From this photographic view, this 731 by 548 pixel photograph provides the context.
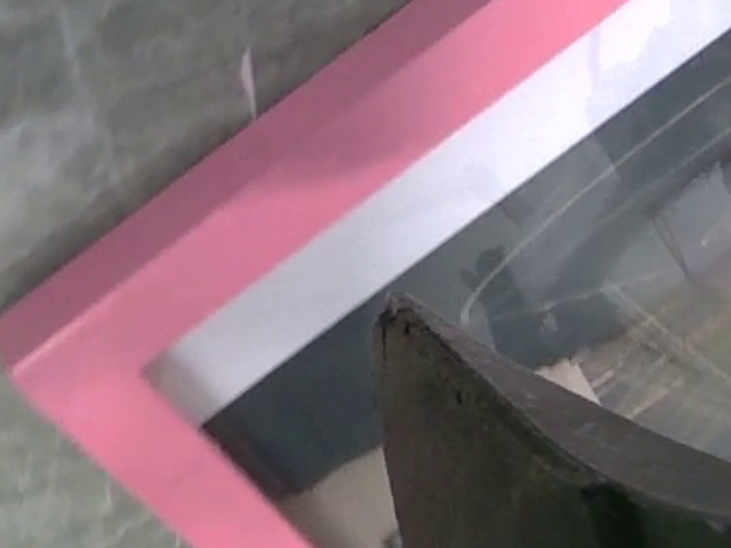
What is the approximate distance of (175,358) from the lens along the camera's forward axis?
0.677 ft

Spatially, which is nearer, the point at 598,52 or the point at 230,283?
the point at 230,283

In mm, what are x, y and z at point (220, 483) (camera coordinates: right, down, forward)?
(-34, 48, 206)

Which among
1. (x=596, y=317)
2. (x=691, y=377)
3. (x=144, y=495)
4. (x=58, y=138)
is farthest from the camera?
(x=691, y=377)

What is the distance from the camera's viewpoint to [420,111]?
0.595 ft

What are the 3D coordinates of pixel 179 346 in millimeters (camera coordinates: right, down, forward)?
(-44, 17, 205)

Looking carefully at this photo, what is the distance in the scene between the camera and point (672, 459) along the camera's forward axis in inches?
3.53

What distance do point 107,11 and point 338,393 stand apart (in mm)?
117

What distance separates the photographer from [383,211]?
0.697 feet

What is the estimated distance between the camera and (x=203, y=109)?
18.2cm

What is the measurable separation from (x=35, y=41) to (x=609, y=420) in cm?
12.2

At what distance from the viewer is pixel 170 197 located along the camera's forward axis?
176 millimetres

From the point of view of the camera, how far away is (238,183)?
17.3 cm

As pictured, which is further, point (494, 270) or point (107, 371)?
point (494, 270)

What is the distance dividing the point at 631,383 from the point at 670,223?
0.173 ft

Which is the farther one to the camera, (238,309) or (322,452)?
(322,452)

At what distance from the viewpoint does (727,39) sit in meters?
0.234

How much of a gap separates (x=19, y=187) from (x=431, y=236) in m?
0.100

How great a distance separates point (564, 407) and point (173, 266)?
0.093 meters

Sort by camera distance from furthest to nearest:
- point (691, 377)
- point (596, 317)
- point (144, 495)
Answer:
point (691, 377) > point (596, 317) > point (144, 495)

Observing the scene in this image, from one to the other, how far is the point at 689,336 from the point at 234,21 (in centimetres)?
17.5

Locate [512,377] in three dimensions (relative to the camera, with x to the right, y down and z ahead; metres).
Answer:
(0.017, 0.012, 0.111)

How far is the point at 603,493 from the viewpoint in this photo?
0.248 feet
